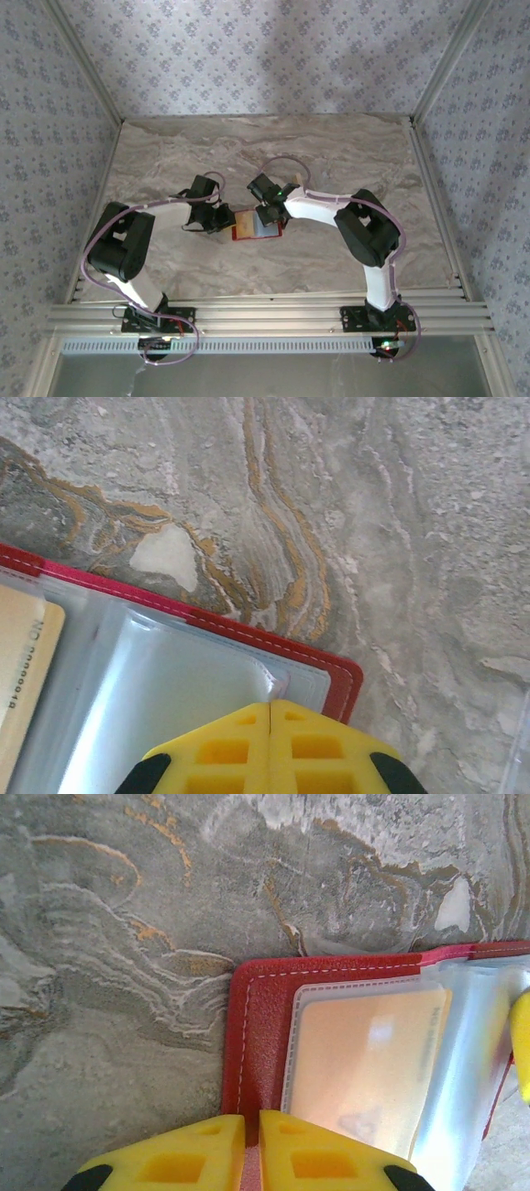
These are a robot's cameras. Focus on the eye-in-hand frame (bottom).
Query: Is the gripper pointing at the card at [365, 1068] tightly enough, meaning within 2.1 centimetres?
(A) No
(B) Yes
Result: A
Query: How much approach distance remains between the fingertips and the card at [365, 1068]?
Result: 1.6 centimetres.
